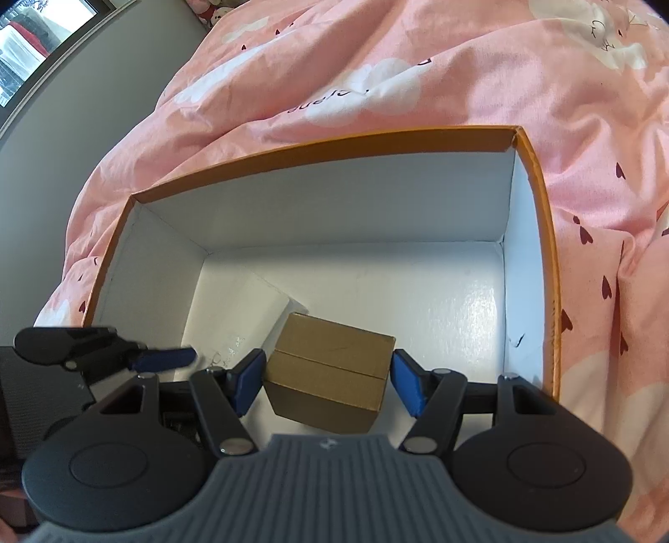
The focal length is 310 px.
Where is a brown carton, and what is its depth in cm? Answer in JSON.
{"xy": [326, 374], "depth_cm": 12.5}
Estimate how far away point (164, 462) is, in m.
0.048
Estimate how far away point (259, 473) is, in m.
0.049
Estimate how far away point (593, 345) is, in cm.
14.2
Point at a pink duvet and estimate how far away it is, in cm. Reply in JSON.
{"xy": [307, 79], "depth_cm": 30.7}
